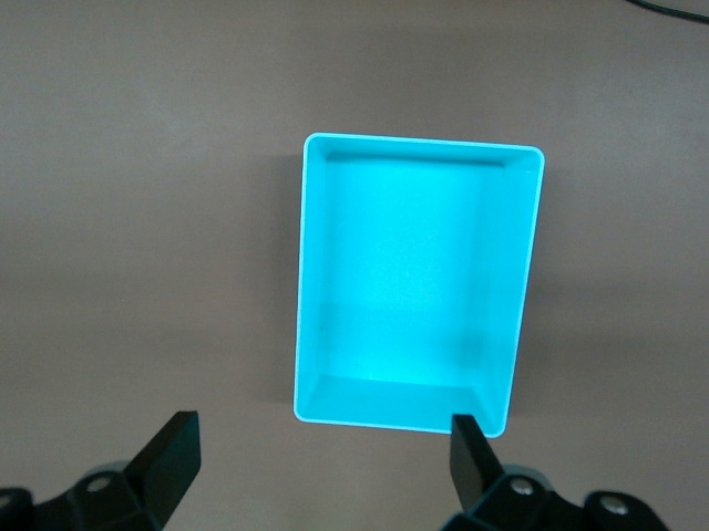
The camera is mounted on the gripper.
[request] How far apart are the jaw tips and the turquoise bin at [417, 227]?
A: 40.2 centimeters
B: 22.1 centimeters
[reply] A
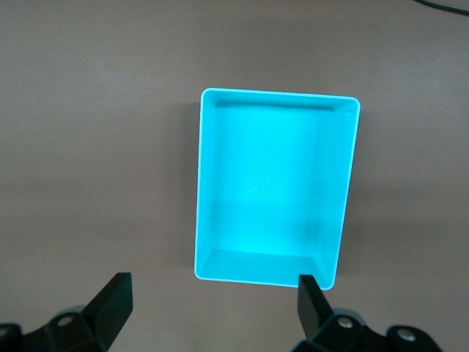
[request] How far apart are the jaw tips and the turquoise bin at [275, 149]?
A: 118.2 centimeters
B: 82.5 centimeters
C: 40.2 centimeters
D: 57.6 centimeters
[reply] C
